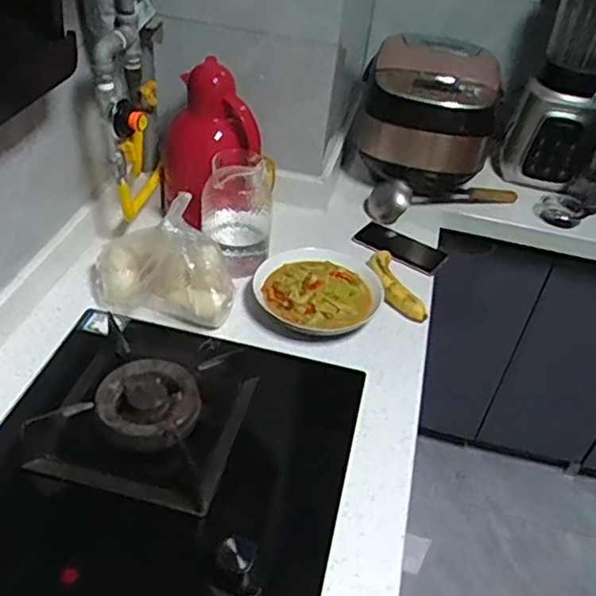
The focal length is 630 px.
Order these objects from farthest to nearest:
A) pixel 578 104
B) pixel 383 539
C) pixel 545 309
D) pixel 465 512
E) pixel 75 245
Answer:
pixel 465 512, pixel 545 309, pixel 578 104, pixel 75 245, pixel 383 539

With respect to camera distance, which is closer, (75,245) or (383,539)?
(383,539)

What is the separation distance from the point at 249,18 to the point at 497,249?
65.6 centimetres

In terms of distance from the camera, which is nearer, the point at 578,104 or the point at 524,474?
the point at 578,104

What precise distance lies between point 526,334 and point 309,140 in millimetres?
676

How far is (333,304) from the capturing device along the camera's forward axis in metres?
0.94

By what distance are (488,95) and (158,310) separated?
2.194 feet

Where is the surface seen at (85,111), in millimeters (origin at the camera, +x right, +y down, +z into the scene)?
(-320, -280, 956)

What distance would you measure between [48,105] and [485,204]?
0.79m

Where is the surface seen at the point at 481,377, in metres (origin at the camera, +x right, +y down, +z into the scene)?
(0.448, 0.194, 1.546)

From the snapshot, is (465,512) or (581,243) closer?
(581,243)

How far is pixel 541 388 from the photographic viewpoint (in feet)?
4.96

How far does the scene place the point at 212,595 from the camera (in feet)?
2.09

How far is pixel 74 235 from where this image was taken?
1.00 meters

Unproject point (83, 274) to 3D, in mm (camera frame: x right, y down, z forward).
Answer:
(-338, -37, 1001)

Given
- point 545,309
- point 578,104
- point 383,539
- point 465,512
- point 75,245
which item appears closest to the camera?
point 383,539

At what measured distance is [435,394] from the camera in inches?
63.86

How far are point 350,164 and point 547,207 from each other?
15.22 inches

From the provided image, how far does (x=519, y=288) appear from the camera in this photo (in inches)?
51.96

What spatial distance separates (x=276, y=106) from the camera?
1.11 meters

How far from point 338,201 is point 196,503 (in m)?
0.65

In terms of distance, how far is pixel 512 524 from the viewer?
150.4 centimetres

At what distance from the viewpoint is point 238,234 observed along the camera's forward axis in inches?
40.41
